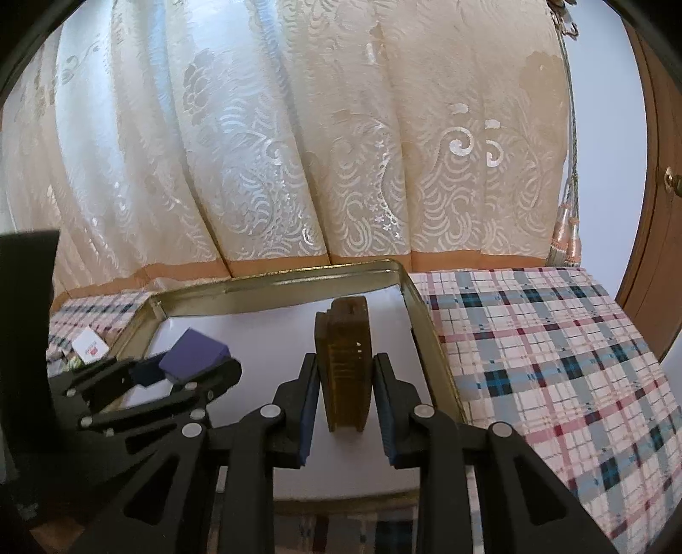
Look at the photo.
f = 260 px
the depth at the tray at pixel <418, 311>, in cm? 20 centimeters
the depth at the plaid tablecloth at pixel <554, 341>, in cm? 19 centimeters
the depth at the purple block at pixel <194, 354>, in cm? 15 centimeters
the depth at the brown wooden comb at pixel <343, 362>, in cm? 11 centimeters
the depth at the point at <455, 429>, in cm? 7 centimeters
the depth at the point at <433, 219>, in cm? 27 centimeters
